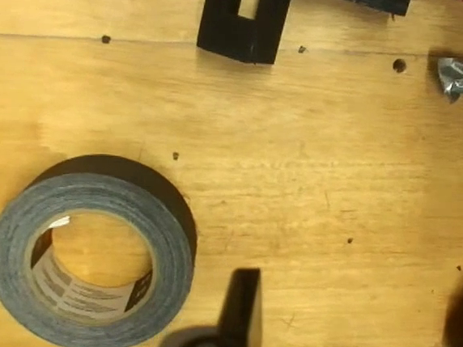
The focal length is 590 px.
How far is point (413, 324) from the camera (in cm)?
48.5
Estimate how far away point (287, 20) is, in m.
0.39
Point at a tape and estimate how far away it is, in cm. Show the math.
Location: (87, 316)
Endpoints: (25, 326), (169, 183)
Size in pixels = sqrt((169 - 25)^2 + (326 - 183)^2) = 203 px
Physical size ≈ 13.4 cm
Depth = focal length * physical size / size in pixels = 590 * 13.4 / 203 = 38.9 cm
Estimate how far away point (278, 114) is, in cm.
41.4
